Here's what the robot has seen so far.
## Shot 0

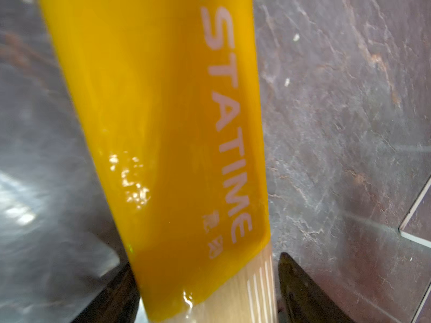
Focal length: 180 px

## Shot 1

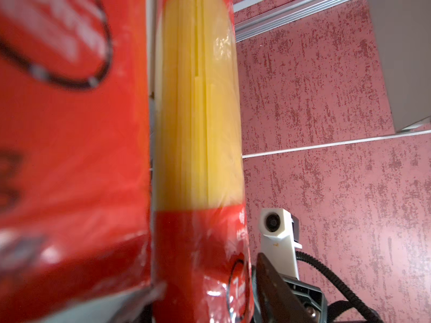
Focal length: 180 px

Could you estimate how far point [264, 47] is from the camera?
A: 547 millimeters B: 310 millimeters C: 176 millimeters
A
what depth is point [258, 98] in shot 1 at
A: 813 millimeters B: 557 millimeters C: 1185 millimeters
B
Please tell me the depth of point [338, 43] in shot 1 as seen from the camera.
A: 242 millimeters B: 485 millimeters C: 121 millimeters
B
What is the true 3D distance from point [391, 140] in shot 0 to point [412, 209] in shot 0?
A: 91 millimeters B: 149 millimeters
B
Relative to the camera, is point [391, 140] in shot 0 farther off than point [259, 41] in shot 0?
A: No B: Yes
B
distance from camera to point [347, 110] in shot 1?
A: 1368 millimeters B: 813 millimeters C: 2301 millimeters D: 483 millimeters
D
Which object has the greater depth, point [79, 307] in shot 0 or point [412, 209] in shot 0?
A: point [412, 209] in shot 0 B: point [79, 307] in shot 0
A
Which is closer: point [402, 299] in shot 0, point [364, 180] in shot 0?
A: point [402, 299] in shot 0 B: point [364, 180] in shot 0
B
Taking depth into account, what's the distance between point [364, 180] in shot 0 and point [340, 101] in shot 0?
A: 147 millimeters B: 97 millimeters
B
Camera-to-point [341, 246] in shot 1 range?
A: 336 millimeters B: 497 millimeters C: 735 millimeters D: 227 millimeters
B
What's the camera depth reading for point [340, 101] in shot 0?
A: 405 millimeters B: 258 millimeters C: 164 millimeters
C
